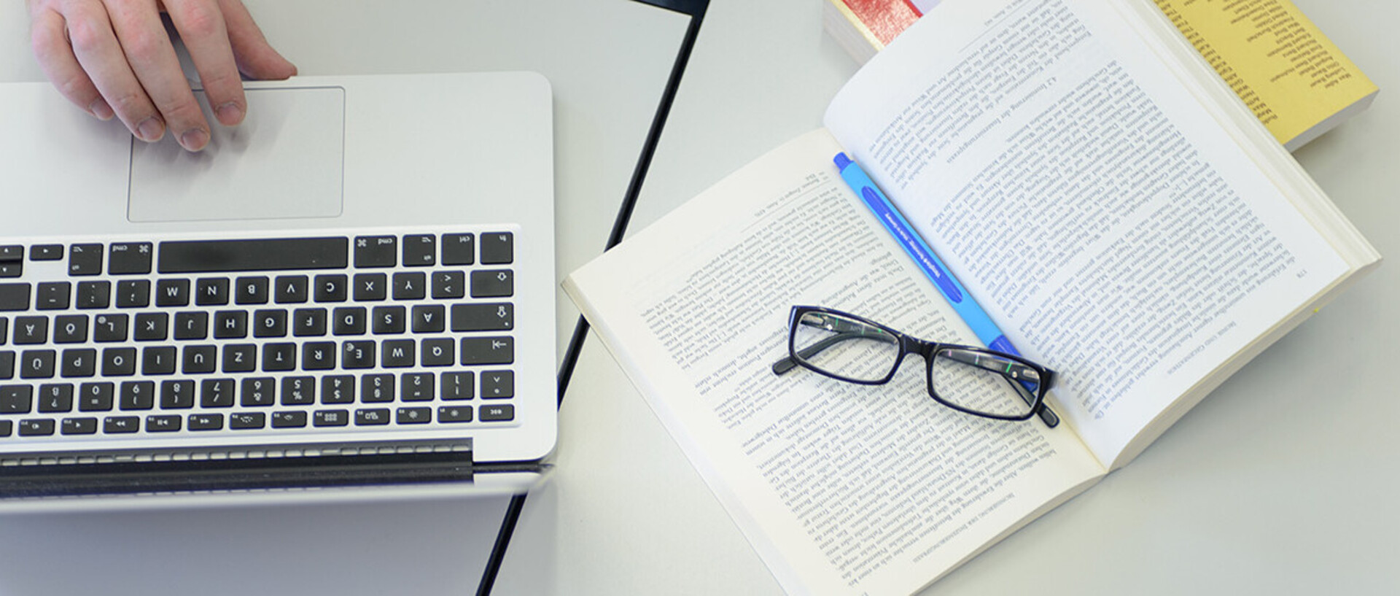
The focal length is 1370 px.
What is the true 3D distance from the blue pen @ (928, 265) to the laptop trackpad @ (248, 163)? Looks like 13.1 in.
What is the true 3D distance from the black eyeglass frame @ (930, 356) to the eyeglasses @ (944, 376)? Looks like 0.6 in.
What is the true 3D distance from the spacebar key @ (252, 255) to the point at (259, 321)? Looks like 1.3 in.
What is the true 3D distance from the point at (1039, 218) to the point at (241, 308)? Looks like 14.6 in.
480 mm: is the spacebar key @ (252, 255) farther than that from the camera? yes
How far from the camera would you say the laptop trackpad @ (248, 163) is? The camera is 26.0 in from the laptop trackpad @ (248, 163).
